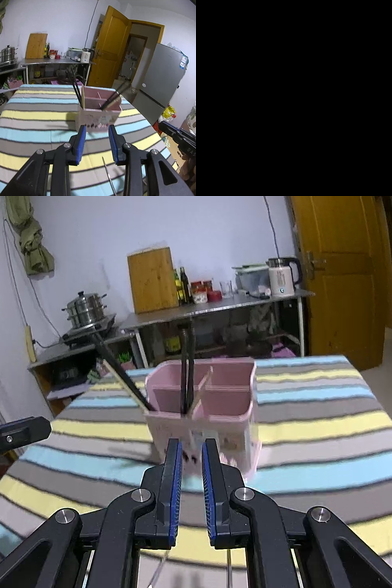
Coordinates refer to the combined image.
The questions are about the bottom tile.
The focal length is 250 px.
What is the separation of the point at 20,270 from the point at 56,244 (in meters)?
0.342

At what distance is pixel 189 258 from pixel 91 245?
2.362 feet

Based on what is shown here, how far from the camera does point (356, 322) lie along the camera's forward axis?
60.36 inches

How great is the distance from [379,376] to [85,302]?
2241 mm

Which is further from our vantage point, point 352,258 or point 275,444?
point 352,258

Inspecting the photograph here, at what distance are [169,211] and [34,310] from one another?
1174 millimetres

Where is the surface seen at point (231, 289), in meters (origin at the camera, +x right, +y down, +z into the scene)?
(0.256, -0.715, 1.618)

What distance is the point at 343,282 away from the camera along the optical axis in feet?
4.530

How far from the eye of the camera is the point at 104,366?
55.53 inches

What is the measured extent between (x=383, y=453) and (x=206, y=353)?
1.538 m

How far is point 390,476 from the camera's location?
0.781 feet

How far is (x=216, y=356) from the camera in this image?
1736mm

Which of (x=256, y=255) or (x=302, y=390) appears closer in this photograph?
(x=302, y=390)

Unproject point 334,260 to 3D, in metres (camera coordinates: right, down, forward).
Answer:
(0.942, -0.874, 1.308)

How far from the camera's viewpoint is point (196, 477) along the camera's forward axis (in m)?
0.340

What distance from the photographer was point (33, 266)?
1313mm

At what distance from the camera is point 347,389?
1.421ft

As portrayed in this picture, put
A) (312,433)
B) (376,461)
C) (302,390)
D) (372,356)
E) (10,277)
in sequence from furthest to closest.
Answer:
(372,356), (10,277), (302,390), (312,433), (376,461)

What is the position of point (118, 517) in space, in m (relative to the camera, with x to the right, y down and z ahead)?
(-0.022, 0.037, 0.063)

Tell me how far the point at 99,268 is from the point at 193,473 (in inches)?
66.38

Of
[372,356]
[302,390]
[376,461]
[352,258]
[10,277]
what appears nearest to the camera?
[376,461]

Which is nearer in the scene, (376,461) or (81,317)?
(376,461)

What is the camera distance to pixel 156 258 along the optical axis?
4.903 feet
